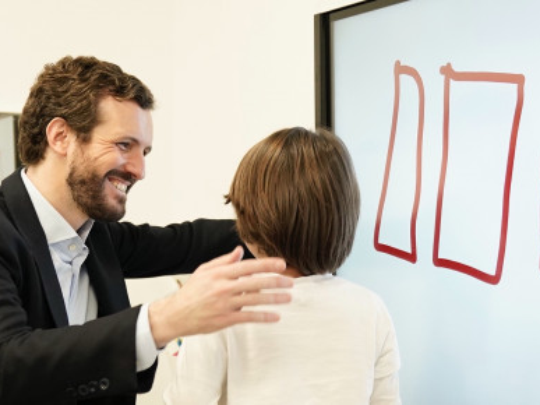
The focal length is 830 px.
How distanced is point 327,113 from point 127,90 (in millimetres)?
568

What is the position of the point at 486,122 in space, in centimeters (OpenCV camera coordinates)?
(41, -15, 155)

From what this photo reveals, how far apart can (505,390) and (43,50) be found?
1.58 metres

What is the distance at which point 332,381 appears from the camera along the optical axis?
111 cm

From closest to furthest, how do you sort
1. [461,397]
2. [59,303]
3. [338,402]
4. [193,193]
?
[338,402] → [59,303] → [461,397] → [193,193]

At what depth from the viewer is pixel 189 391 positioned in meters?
1.11

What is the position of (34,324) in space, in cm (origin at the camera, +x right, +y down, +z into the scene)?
(-37, 19, 131)

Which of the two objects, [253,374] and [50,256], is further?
[50,256]

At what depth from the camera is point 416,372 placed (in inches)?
66.9

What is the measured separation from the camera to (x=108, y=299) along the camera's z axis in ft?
4.95

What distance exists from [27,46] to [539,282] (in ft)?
5.16

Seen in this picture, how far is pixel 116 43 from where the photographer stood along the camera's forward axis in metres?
2.49

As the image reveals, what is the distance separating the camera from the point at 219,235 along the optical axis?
1757 mm

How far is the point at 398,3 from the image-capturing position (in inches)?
67.5

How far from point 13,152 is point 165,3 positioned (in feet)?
2.17

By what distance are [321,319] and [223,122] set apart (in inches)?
50.3

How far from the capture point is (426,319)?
1.67 meters

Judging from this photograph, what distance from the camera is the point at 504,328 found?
1.51 metres

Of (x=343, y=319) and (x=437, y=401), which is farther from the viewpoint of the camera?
(x=437, y=401)

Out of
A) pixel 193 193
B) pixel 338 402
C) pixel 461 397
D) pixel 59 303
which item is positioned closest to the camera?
pixel 338 402

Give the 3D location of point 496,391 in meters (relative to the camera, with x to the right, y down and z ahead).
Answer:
(0.42, 0.35, 1.52)

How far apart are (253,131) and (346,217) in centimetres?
106

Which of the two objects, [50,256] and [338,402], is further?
[50,256]
